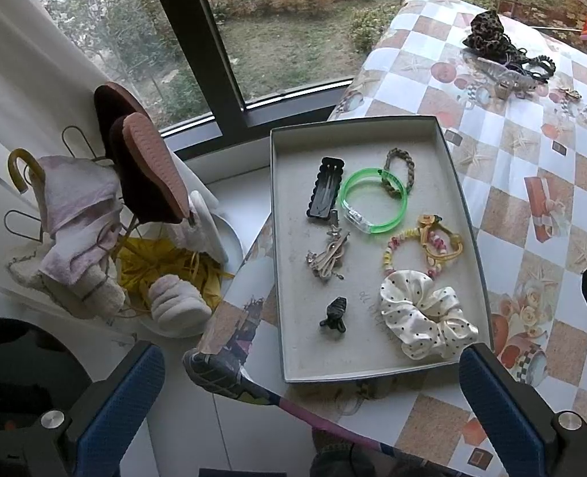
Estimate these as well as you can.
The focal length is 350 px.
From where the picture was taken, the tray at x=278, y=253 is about 38.9 cm away.
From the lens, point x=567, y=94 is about 43.8 cm away.
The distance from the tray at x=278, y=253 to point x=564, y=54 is 68.4 cm.
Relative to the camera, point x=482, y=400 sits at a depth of 8.8 cm.
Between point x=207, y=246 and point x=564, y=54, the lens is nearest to point x=564, y=54.
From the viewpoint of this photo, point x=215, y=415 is 86.5 cm away.
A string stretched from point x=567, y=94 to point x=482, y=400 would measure 62.1 cm.
